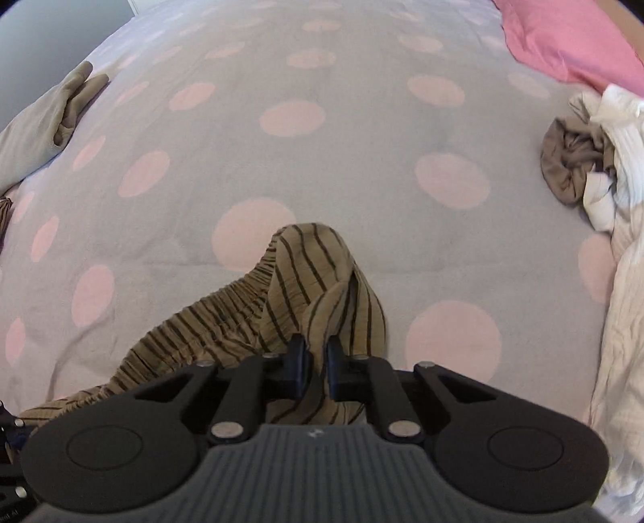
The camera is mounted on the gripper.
[request] Find the distance between pixel <265, 227> and the camera. [metres] Number only.
[reply] 0.239
[request] what depth is pixel <435, 302> at
[metres] Number only.
[reply] 0.199
[request] Could you estimate how far pixel <482, 127> is from the camera? [metres] Number only.
[reply] 0.259
[request] What's the range from the camera to pixel <217, 484>? [metres] Number only.
[reply] 0.040
